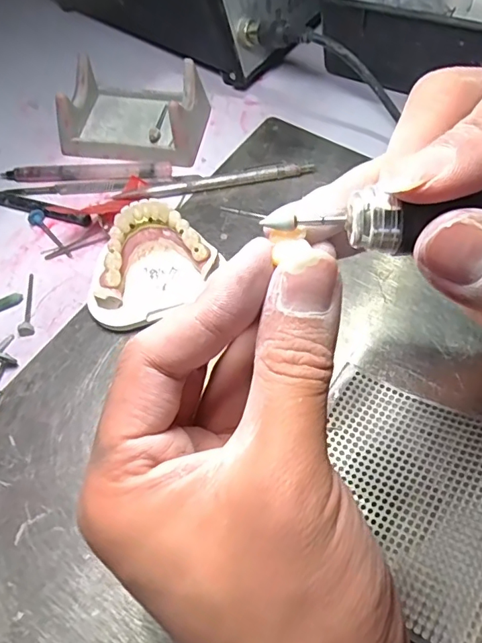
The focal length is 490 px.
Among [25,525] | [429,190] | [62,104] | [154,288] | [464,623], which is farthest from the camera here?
[62,104]

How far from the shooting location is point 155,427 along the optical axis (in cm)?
12.8

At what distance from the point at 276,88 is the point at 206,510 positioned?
1.174 feet

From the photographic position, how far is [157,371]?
0.128m

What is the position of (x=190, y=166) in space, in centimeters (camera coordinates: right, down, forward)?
(-3.6, -11.1, 35.1)

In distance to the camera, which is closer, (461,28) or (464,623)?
(464,623)

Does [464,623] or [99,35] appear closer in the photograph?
[464,623]

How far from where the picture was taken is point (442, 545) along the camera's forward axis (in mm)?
195

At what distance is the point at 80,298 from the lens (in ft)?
0.996

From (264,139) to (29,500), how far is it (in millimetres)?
280

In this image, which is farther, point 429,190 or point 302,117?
point 302,117

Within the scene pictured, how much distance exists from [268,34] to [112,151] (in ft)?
0.445

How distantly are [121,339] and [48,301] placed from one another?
0.057m

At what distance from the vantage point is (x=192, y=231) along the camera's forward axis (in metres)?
0.280

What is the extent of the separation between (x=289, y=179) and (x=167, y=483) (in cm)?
25.9

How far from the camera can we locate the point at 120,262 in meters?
0.279

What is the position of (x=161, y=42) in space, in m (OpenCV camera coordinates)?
(-0.065, -0.229, 0.402)

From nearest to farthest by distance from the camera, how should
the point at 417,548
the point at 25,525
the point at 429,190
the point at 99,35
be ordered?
the point at 429,190 → the point at 417,548 → the point at 25,525 → the point at 99,35

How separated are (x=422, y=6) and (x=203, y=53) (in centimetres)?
16.0

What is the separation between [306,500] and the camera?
0.110 metres

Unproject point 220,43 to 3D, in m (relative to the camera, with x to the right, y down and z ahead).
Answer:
(-0.015, -0.204, 0.360)

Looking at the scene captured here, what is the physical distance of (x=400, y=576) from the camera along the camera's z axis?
196mm

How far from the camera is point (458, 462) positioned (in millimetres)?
215
